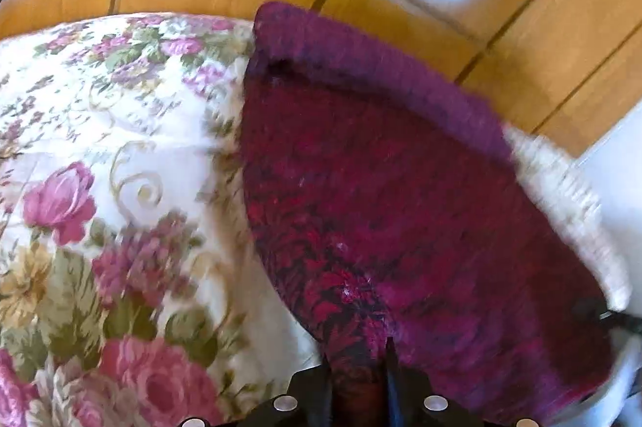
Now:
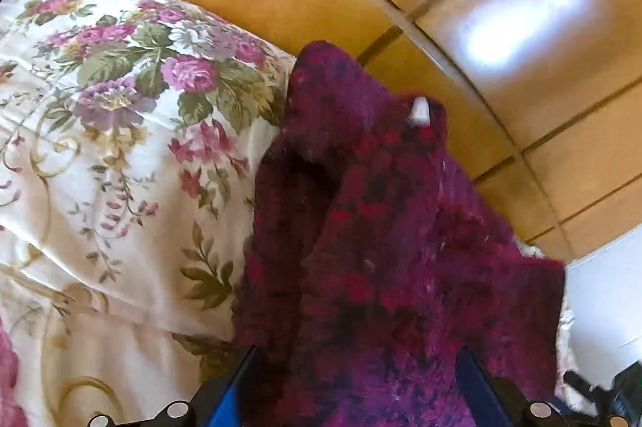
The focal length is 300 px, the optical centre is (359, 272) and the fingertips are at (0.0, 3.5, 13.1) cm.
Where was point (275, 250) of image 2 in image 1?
[261, 109]
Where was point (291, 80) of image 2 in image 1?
[253, 28]
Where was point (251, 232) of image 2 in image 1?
[243, 107]
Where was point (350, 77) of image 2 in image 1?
[296, 14]
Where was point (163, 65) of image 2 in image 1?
[163, 46]
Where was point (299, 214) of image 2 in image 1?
[276, 93]
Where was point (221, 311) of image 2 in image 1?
[228, 137]
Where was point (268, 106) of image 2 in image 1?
[243, 49]
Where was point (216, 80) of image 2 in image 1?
[202, 44]
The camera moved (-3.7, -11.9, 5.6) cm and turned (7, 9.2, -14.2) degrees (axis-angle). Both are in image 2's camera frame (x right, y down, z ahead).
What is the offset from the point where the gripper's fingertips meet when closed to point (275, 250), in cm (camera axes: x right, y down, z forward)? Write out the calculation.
In image 1: (261, 109)
Lens distortion: too large to triangulate
Depth ≈ 15.1 cm
Right of the camera ≈ -4.4 cm
Down from the camera ≈ -1.1 cm
From the fingertips = (right, down, depth) − fingertips = (-4.4, -1.1, 15.1) − (0.0, 3.5, 13.1) = (-4.4, -4.6, 2.0) cm
Between the fingers? no
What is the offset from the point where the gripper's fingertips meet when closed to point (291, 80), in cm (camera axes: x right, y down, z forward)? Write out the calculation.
In image 1: (253, 28)
Lens distortion: too large to triangulate
Depth ≈ 20.8 cm
Right of the camera ≈ -5.7 cm
Down from the camera ≈ -16.0 cm
From the fingertips = (right, down, depth) − fingertips = (-5.7, -16.0, 20.8) − (0.0, 3.5, 13.1) = (-5.7, -19.5, 7.7) cm
Between the fingers? no
